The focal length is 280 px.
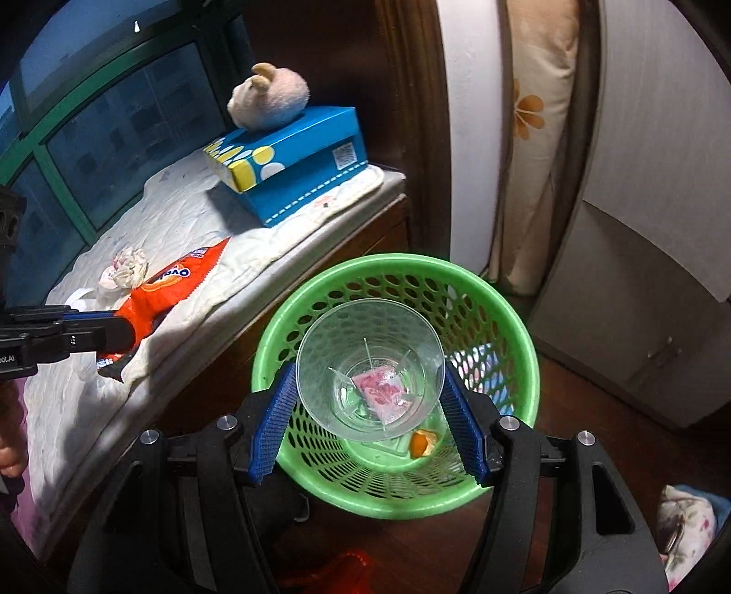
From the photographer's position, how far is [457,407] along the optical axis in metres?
0.09

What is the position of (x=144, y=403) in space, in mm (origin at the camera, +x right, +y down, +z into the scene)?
(-223, 109, 200)

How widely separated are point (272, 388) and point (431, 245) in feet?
1.30

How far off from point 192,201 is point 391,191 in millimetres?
376

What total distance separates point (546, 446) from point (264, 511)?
1.550 feet

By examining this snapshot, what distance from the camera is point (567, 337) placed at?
1.935ft

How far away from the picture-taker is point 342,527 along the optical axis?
1.759 ft

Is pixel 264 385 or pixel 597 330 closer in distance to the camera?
pixel 264 385

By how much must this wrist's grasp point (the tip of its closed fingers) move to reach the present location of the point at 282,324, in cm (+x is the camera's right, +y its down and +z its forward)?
(-8.9, -0.6, 15.0)

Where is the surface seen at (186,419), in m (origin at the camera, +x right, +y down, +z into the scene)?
(-0.209, 0.143, 0.252)

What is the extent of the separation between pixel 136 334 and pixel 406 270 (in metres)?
0.27

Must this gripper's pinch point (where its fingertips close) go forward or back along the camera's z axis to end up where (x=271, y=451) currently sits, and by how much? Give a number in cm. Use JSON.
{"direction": "back", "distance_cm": 5.1}

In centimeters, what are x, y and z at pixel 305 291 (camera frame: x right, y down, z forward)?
(-6.7, -0.4, 29.8)

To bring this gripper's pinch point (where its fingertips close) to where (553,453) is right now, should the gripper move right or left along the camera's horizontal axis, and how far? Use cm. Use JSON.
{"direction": "right", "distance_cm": 5.3}

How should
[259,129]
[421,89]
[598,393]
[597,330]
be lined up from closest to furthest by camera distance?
[421,89] → [259,129] → [597,330] → [598,393]

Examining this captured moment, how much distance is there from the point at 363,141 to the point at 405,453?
18.46 inches

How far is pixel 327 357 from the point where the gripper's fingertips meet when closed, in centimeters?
2.2

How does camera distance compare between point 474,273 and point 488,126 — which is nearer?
point 488,126

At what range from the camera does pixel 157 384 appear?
210 mm

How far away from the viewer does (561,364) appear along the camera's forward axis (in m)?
0.67

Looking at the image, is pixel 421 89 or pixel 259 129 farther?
pixel 259 129

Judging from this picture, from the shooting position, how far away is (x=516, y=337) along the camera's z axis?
0.26 meters

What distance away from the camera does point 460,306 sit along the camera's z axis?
329mm

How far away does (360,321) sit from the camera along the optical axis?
0.14 metres

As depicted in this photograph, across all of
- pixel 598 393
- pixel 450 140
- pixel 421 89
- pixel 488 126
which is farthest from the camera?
pixel 598 393

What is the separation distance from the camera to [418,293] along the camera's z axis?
34.3 cm

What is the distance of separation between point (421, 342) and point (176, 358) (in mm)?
234
